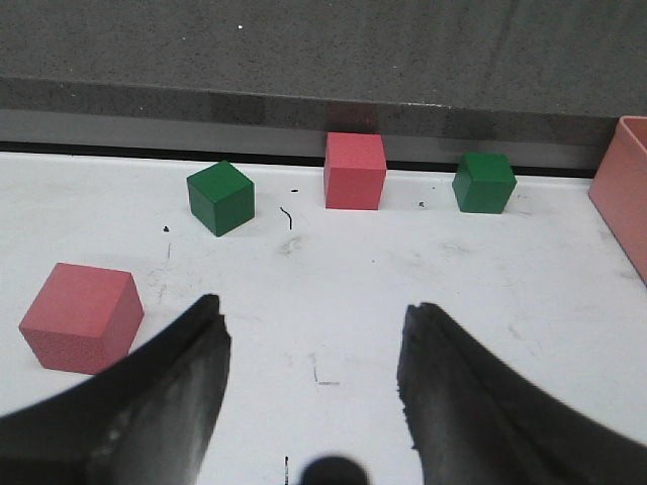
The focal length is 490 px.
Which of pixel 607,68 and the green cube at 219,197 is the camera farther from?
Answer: pixel 607,68
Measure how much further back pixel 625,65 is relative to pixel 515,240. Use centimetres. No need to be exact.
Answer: approximately 11 centimeters
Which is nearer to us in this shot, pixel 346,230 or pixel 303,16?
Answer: pixel 346,230
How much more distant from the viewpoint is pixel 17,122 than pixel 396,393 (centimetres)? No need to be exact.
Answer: approximately 15 centimeters
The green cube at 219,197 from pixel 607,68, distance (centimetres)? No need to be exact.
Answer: approximately 52 centimeters
